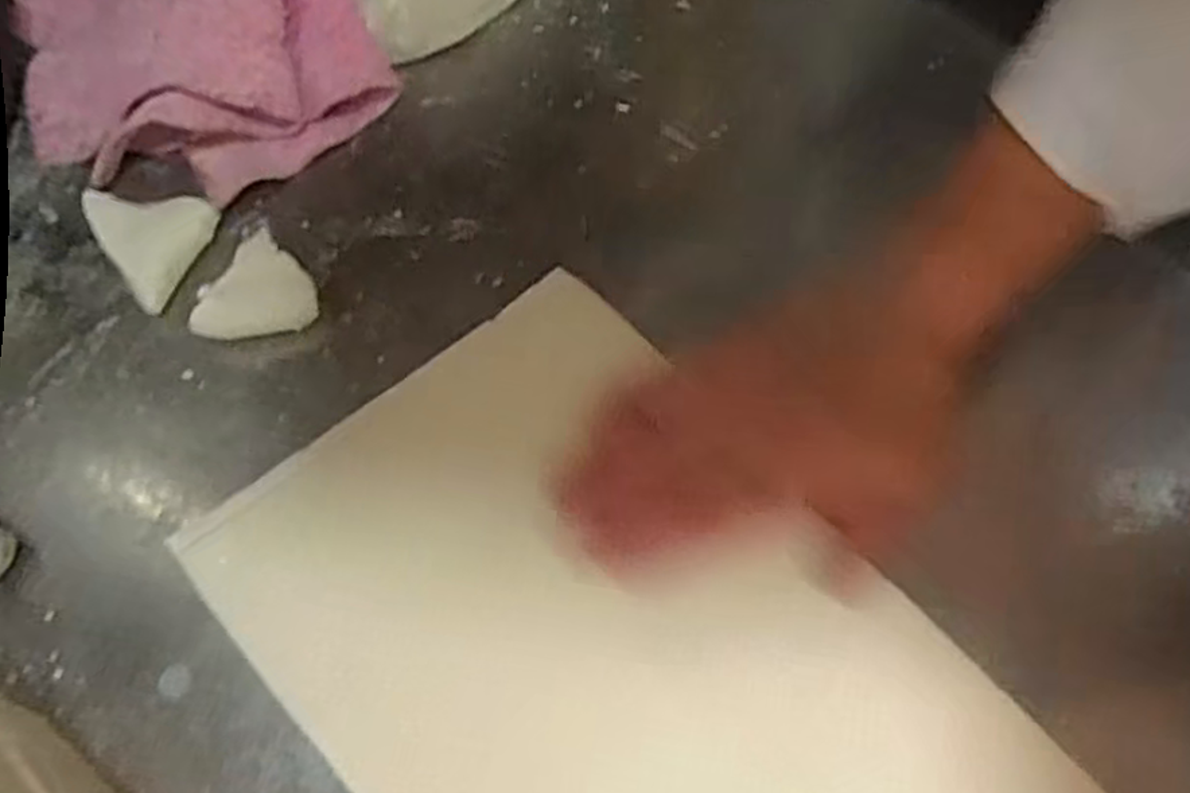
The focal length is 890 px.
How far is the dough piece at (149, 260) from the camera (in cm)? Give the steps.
Edges: (83, 214), (220, 214)
Physical span ≈ 5.8 cm
Span in the image = 220 − 83 = 137 px
Distance from the camera = focal length × physical span / span in the image = 890 × 5.8 / 137 = 37.7 cm
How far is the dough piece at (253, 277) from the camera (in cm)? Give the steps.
Edges: (189, 316), (319, 316)
Physical span ≈ 5.4 cm
Span in the image = 319 − 189 = 130 px
Distance from the camera = focal length × physical span / span in the image = 890 × 5.4 / 130 = 37.0 cm
